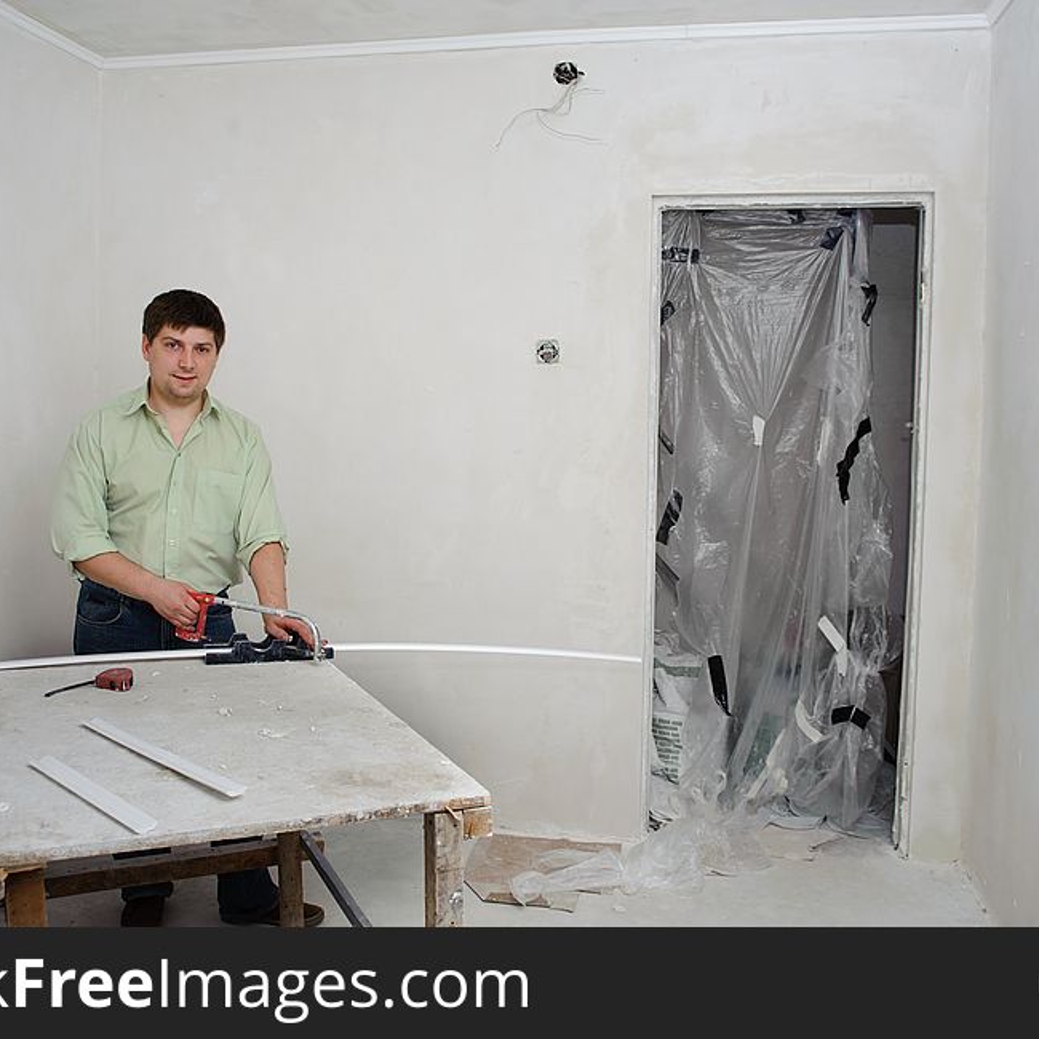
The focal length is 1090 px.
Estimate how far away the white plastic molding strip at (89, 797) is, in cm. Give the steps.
Edge pixels: (33, 760), (151, 832)
Real span ≈ 19.6 cm
Span in the image = √((151 − 33)² + (832 − 760)²) = 138 px
Depth = focal length × real span / span in the image = 1090 × 19.6 / 138 = 154.8 cm
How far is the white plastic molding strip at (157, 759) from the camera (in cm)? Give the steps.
Edge pixels: (88, 720), (242, 796)
Real span ≈ 26.7 cm
Span in the image = √((242 − 88)² + (796 − 720)²) = 172 px
Depth = focal length × real span / span in the image = 1090 × 26.7 / 172 = 169.2 cm
